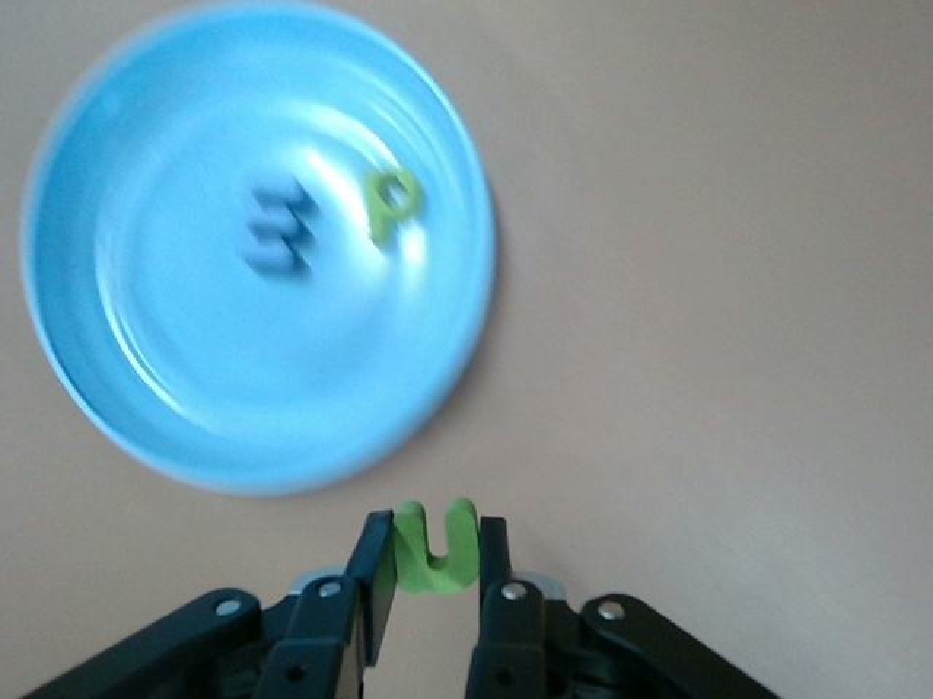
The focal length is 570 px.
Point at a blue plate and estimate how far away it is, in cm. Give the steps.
Location: (257, 342)
Edges: (24, 249), (493, 249)
Apparent size = 493 − 24 = 469 px
True size ≈ 20.0 cm
Depth = focal length × true size / apparent size = 570 × 20.0 / 469 = 24.3 cm
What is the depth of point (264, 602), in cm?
25.3
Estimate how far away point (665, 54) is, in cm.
24.0
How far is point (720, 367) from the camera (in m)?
0.236
